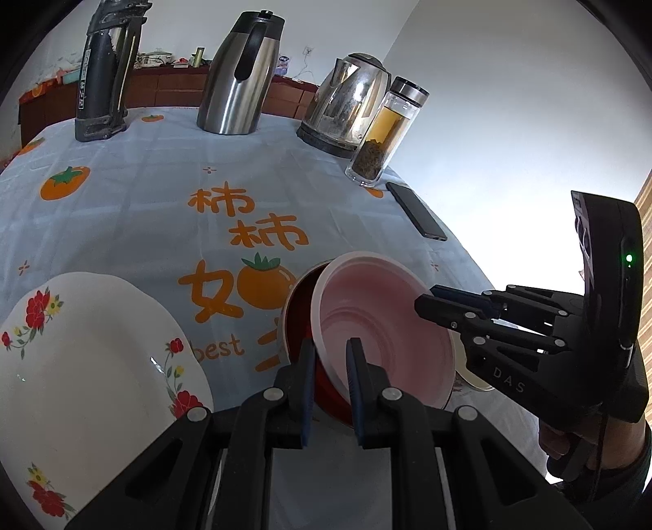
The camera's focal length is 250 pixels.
For this photo, is the pink bowl at [383, 326] or pixel [260, 131] closer to the camera? Answer in JSON.
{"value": "pink bowl at [383, 326]"}
What's the z-distance of the red bowl at [300, 310] from the camera (cm)? Answer in JSON.
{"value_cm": 14.4}
What is the distance between the pink bowl at [383, 326] and pixel [283, 285], measured point to point (cm)? Answer in JSON.
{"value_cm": 9.4}
How much distance separates the camera from pixel [515, 182] (cm)? Answer in JSON.
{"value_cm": 111.4}
